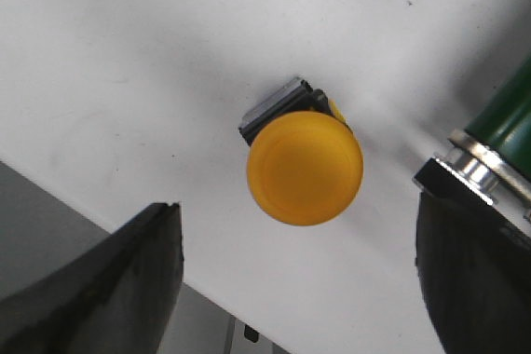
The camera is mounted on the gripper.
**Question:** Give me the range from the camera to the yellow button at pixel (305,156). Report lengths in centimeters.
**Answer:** Approximately 14.4 cm.

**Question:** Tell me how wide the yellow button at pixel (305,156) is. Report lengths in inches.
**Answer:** Probably around 1.5 in.

